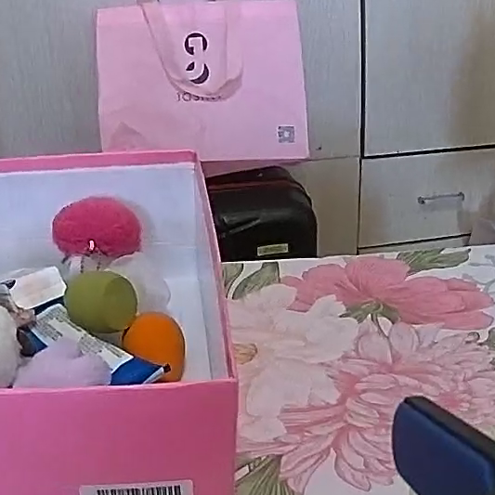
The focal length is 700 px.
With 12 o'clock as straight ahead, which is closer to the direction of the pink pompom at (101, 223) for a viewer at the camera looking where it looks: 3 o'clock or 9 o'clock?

9 o'clock

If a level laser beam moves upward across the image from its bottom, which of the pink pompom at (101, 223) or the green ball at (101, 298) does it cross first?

The green ball

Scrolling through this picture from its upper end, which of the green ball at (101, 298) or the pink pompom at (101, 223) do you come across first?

The pink pompom

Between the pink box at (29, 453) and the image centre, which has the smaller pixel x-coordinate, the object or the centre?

The object

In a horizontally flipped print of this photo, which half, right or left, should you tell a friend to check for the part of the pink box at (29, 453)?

Right

